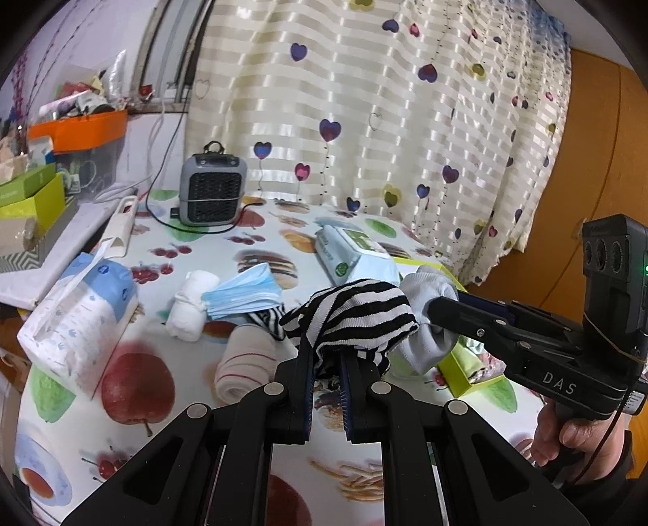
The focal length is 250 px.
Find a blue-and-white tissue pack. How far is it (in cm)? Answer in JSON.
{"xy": [349, 254], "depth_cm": 36.7}
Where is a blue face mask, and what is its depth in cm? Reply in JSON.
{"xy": [253, 291], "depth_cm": 24.5}
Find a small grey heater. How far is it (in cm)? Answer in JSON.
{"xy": [212, 178], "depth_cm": 36.3}
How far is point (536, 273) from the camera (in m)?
0.787
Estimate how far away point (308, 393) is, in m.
0.078
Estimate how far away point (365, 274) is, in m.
0.351
